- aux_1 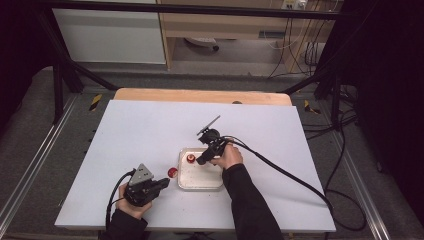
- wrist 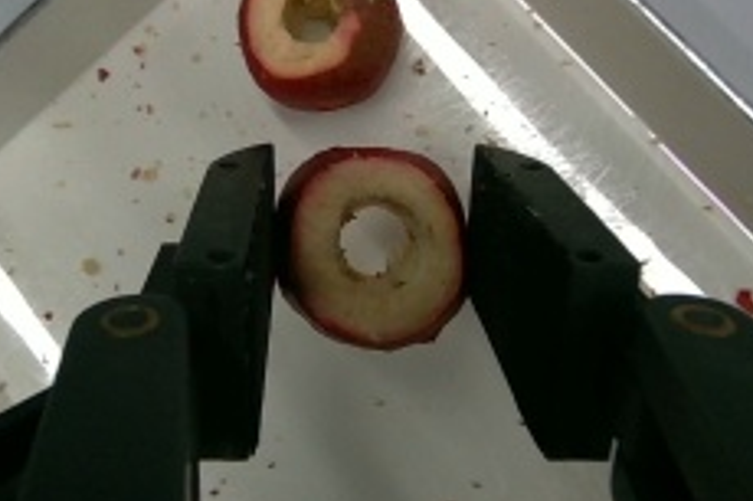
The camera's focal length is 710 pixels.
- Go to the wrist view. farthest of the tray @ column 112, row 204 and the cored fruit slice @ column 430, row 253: tray
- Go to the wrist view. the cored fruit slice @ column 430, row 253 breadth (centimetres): 2.1
